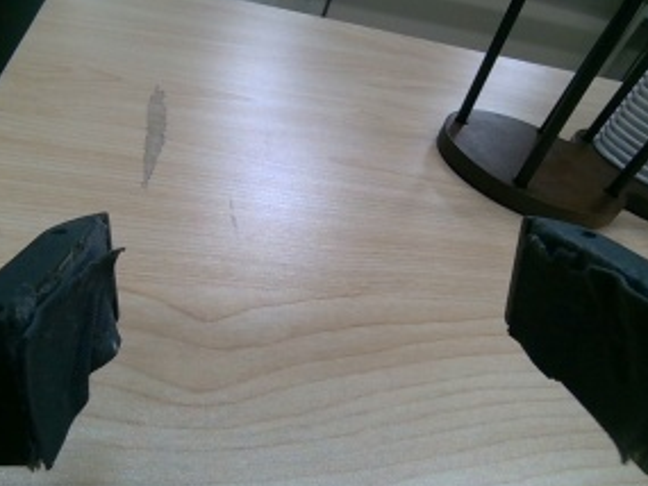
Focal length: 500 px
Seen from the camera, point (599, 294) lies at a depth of 8.3 centimeters.
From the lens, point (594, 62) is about 22.8 centimeters away.
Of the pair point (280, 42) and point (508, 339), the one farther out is point (280, 42).
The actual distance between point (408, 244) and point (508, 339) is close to 5.4 centimeters.
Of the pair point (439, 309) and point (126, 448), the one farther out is point (439, 309).
